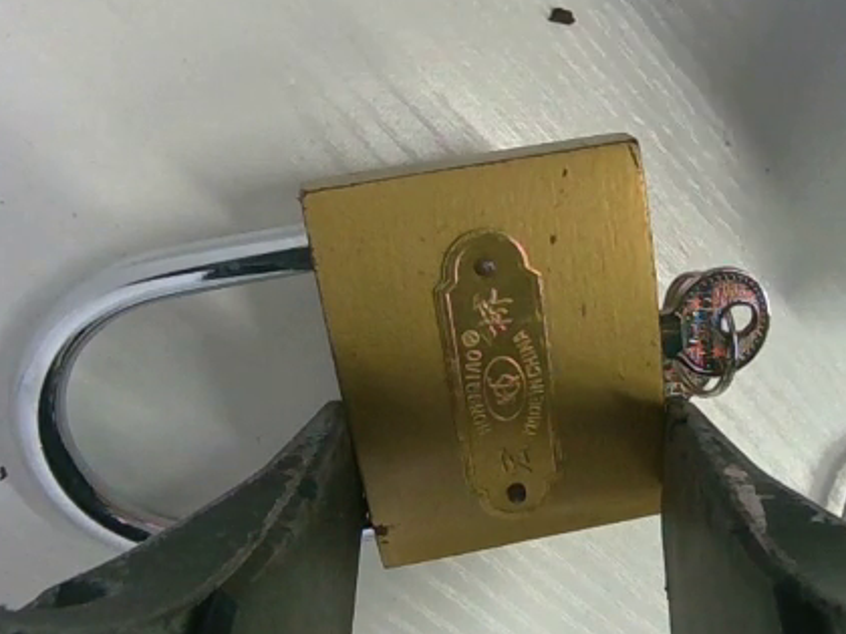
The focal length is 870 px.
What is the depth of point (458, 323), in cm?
12.8
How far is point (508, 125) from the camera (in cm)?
16.1
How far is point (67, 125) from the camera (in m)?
0.134
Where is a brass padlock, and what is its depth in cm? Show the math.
Location: (480, 256)
Endpoints: (338, 378), (656, 315)
Size in pixels = √((656 − 338)² + (378 − 315)²) = 324 px
True size ≈ 4.9 cm
Depth = focal length × true size / size in pixels = 870 × 4.9 / 324 = 13.2 cm
